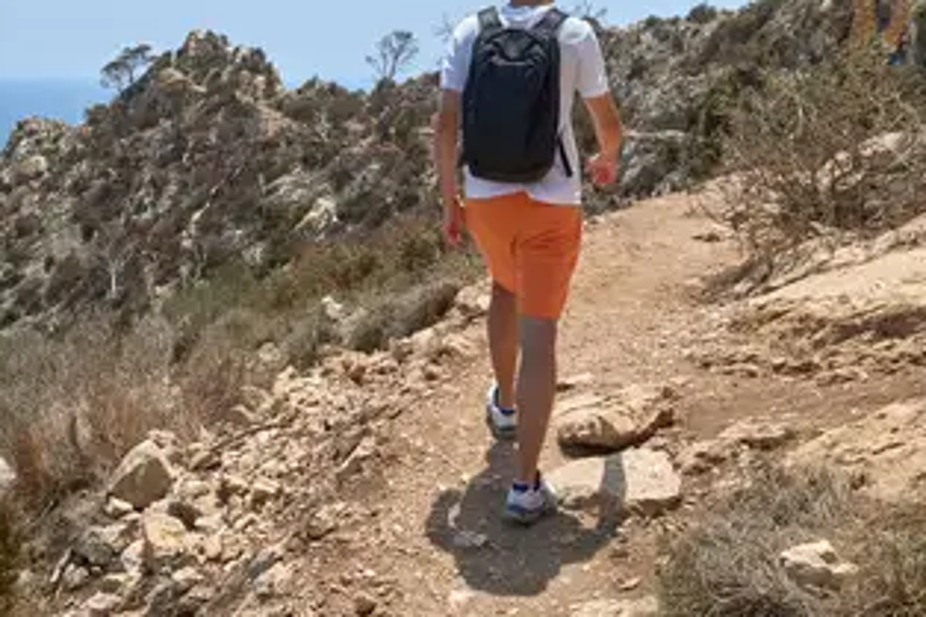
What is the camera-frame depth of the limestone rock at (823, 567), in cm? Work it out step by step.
Opposite edges: (780, 567), (858, 567)
Real size parallel to the image plane ≈ 18.6 cm
Size in pixels = 858 - 780 = 78 px
Focal length ≈ 1160 px
Distance from the camera = focal length × real size / size in pixels = 1160 × 18.6 / 78 = 276.6 cm
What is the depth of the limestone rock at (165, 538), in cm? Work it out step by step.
Opposite edges: (160, 506), (160, 569)
Real size parallel to the image plane ≈ 26.5 cm
Size in pixels = 569 - 506 = 63 px
Distance from the camera = focal length × real size / size in pixels = 1160 × 26.5 / 63 = 487.9 cm
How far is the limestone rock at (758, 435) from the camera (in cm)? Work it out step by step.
Opposite edges: (719, 434), (796, 436)
Real size parallel to the image plane ≈ 28.8 cm
Size in pixels = √((796 - 719)² + (436 - 434)²) = 77 px
Distance from the camera = focal length × real size / size in pixels = 1160 × 28.8 / 77 = 433.9 cm
